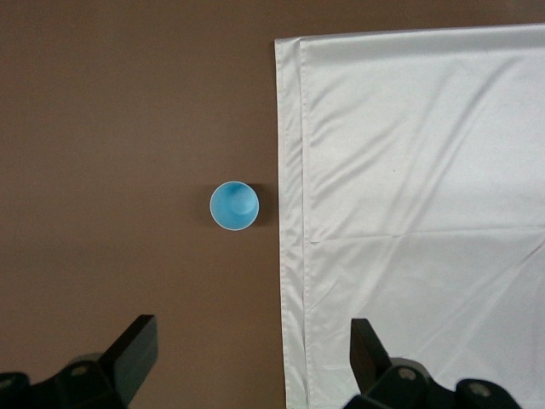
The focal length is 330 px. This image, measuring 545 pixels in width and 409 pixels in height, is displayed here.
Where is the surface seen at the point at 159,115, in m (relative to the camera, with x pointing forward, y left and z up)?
(0.577, 0.203, 0.163)

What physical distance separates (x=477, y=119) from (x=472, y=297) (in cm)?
31.7

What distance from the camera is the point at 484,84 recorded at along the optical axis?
0.549 m

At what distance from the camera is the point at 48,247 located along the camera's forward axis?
24.27 inches

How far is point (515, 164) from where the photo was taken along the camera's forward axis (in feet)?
1.847

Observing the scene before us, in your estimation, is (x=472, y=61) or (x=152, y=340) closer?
(x=152, y=340)

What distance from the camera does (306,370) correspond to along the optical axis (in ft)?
2.061

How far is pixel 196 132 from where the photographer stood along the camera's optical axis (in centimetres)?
57.9

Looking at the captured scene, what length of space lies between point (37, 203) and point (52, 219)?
0.129 feet

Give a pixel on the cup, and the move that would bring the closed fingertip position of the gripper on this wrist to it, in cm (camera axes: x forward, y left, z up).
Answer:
(234, 206), offset (42.8, 6.2, 6.5)

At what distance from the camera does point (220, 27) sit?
1.818 ft

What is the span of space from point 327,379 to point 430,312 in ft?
0.762

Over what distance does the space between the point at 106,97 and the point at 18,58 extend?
16.6cm

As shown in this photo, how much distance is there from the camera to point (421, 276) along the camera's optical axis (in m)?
0.596

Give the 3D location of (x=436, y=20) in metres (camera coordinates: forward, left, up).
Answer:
(0.539, -0.266, 0.309)

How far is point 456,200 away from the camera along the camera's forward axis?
1.887 feet

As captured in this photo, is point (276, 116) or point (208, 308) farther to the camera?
point (208, 308)
